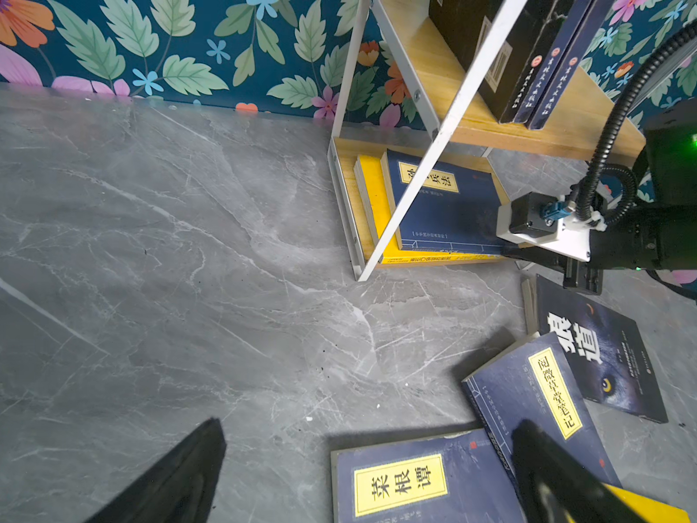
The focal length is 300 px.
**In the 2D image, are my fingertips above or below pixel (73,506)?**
Above.

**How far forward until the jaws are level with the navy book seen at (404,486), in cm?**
Roughly 8.9 cm.

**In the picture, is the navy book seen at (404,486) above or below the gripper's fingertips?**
Below.

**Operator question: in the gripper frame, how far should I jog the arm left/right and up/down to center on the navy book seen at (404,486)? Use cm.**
2.8 cm to the right; 19.2 cm down.

